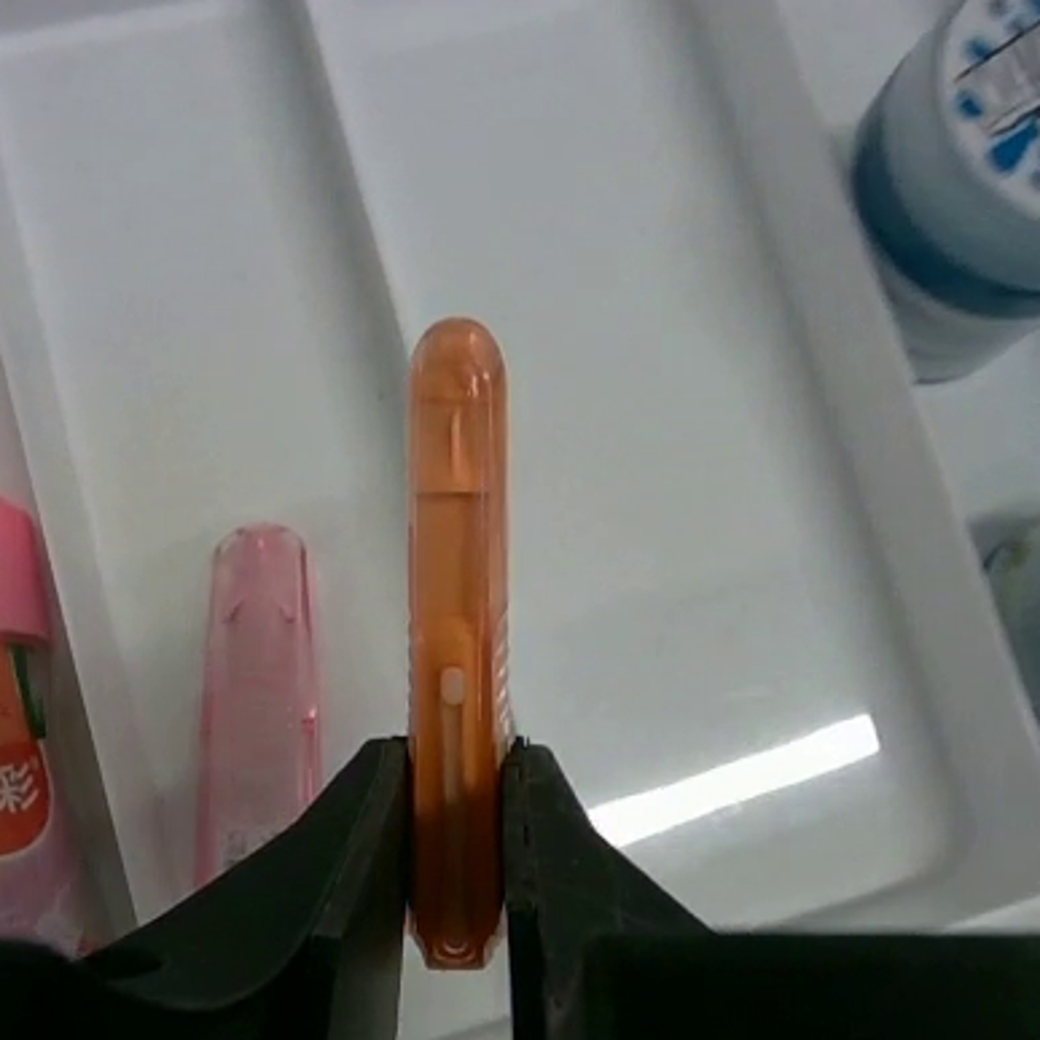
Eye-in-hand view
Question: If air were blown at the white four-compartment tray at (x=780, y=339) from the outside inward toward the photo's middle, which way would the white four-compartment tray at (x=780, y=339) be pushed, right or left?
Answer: left

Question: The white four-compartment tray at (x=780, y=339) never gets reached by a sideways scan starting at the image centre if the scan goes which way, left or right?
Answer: left

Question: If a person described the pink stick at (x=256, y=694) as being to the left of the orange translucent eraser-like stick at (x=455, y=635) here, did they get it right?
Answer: yes

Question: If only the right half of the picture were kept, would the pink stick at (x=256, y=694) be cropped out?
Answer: yes

